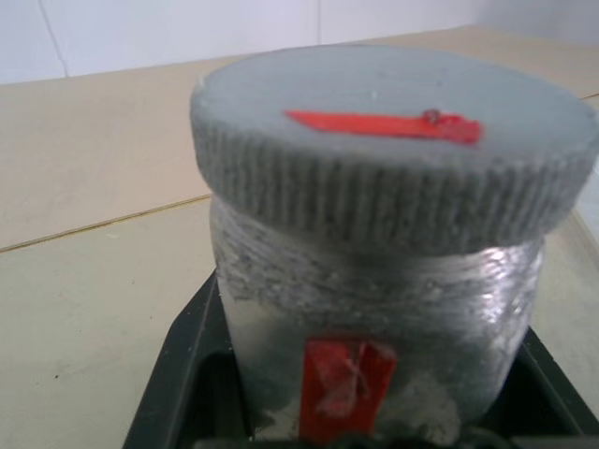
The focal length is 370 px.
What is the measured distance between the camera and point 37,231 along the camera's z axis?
193 millimetres

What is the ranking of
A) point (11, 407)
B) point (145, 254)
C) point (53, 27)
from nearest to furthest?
1. point (11, 407)
2. point (145, 254)
3. point (53, 27)

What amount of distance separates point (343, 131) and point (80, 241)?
18.2cm

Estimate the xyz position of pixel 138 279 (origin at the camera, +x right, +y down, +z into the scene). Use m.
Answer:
(-0.071, 0.024, 0.163)

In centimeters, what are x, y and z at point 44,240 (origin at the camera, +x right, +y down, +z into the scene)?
(-13.3, 0.8, 19.0)

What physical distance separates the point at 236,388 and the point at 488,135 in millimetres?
56

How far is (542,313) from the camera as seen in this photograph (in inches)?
5.80

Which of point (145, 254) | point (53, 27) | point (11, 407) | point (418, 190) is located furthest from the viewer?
point (53, 27)

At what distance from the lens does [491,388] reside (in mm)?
61

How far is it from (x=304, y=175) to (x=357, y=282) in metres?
0.02

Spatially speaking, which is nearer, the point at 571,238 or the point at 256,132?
the point at 256,132

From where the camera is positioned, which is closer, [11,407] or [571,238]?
[11,407]

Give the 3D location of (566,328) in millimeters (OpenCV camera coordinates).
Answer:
(103, 40, 141)

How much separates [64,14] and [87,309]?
1.505 ft

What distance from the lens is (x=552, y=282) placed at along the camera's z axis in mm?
161

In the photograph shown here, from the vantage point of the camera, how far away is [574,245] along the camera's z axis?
7.16 inches

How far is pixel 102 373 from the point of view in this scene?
0.12m

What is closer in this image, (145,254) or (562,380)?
(562,380)

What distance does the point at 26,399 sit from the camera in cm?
11.6

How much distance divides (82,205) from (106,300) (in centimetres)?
8.8

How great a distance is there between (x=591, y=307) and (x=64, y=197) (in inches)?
10.88

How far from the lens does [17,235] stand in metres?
0.19

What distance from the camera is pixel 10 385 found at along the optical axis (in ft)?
0.39
